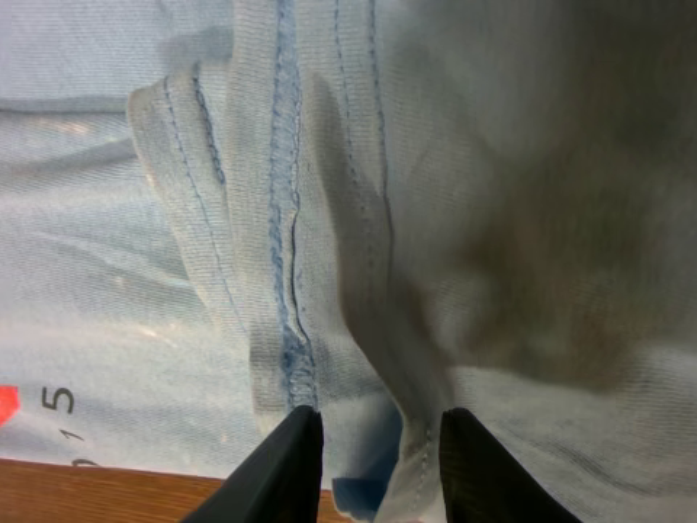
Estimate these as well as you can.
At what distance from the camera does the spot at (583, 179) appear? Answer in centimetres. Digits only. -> 9.1
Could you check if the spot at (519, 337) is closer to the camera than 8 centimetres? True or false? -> false
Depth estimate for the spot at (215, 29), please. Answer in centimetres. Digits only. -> 10.2
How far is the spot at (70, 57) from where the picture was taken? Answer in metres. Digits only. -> 0.116
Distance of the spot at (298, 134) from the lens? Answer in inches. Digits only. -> 3.9
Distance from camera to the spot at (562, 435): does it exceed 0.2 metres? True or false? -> false
